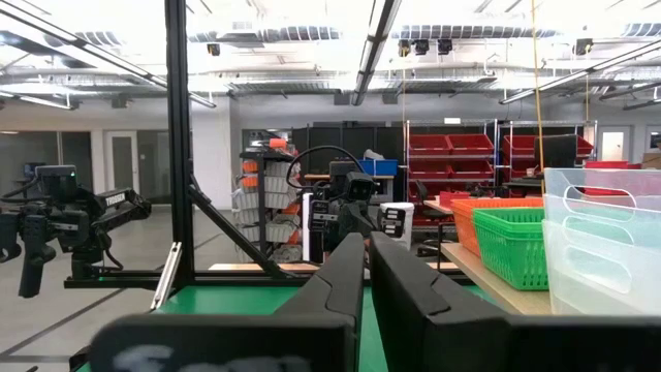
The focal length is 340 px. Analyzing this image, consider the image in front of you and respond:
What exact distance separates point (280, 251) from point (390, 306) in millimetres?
2860

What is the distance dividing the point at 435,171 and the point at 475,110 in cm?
163.9

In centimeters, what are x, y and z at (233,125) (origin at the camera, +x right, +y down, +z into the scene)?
(-145.3, -92.1, 496.6)

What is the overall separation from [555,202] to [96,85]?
5.64m

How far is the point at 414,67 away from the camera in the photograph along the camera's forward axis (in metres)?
4.22

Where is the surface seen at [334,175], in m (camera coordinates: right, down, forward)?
(0.005, -0.025, 0.681)

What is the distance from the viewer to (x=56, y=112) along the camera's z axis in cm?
487.8

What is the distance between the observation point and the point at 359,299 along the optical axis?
6.4 cm

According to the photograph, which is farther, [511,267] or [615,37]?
[615,37]

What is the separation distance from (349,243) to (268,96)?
5135 millimetres

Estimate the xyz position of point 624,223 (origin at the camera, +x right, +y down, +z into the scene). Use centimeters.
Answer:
(17.3, 2.1, 19.5)

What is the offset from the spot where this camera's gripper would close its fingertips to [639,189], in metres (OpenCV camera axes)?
(0.171, -0.017, 0.085)

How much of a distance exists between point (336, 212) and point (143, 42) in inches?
155.12

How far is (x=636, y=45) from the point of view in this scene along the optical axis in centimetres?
398.6

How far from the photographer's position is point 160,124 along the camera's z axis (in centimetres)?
489.9

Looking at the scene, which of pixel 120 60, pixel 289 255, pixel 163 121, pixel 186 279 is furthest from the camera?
pixel 163 121

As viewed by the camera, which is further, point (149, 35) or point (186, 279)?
point (149, 35)

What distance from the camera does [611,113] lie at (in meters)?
4.50

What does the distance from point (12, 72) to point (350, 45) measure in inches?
173.64

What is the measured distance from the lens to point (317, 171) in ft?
13.16

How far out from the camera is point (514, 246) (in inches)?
12.79

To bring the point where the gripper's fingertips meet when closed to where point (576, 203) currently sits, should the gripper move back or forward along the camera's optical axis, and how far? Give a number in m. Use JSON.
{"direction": "forward", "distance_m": 0.117}

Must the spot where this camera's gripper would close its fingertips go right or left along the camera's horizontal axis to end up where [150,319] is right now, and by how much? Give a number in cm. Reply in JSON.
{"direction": "left", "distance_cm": 3.0}

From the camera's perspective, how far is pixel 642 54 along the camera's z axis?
3995 millimetres

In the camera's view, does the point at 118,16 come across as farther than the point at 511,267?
Yes

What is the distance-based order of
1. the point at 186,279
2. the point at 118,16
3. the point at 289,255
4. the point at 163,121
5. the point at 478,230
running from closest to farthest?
1. the point at 478,230
2. the point at 186,279
3. the point at 289,255
4. the point at 118,16
5. the point at 163,121

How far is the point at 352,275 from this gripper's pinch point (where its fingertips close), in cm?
3.6
